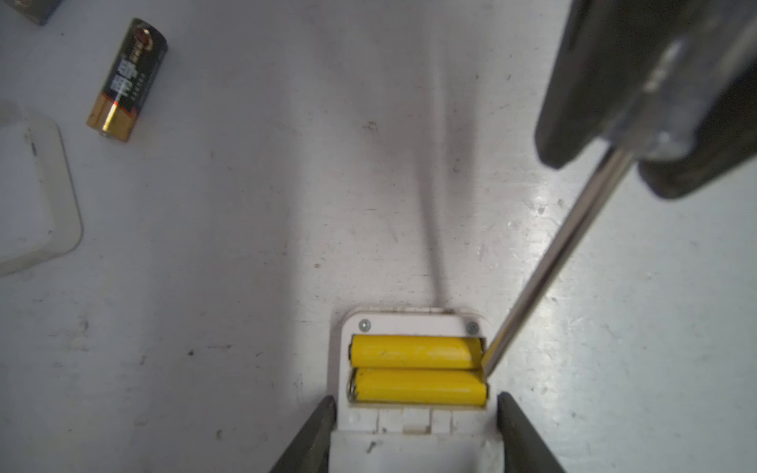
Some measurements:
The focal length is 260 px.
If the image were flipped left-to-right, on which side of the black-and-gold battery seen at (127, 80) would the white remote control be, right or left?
left

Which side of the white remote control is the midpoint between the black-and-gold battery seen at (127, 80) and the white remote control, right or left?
left

